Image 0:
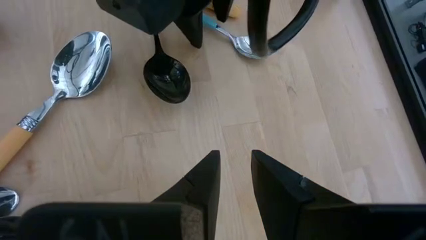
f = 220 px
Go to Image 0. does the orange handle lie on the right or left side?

left

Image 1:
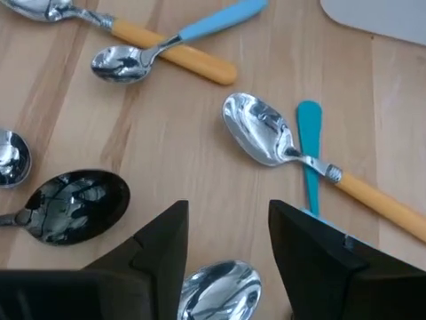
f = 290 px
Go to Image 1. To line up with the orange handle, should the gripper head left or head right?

right

